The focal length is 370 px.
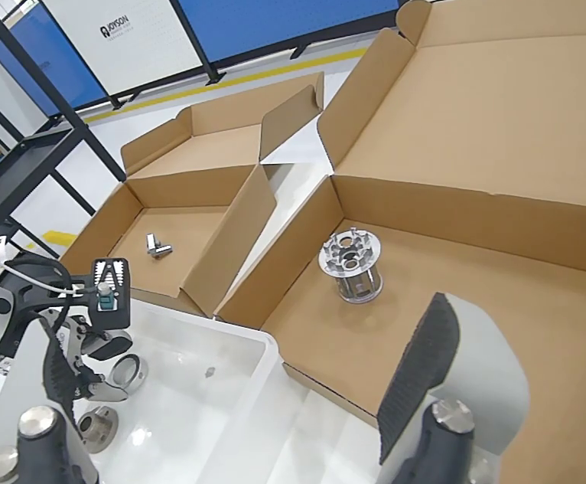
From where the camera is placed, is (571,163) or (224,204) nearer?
(571,163)

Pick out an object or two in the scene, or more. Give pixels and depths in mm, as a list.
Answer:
- bin (199,429): 341 mm

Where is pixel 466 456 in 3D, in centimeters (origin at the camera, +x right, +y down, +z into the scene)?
(3.3, 4.1, 6.8)

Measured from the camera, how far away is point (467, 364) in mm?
79

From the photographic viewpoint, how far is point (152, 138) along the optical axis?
70.1 cm

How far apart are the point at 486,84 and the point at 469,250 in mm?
164

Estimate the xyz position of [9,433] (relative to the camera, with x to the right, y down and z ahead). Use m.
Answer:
(-0.060, 0.041, 0.068)

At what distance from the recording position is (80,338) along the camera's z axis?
360 millimetres

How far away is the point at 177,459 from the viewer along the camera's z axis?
329mm

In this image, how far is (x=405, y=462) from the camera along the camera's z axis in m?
0.07

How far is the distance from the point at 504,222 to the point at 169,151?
1.991ft

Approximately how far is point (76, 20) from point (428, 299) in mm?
3252

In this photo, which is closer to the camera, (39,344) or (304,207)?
(39,344)

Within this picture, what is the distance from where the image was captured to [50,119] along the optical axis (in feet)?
10.88

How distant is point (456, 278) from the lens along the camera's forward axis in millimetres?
346

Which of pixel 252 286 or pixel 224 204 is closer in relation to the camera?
pixel 252 286

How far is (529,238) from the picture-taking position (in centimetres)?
32.3

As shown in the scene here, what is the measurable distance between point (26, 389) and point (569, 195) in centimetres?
34.2
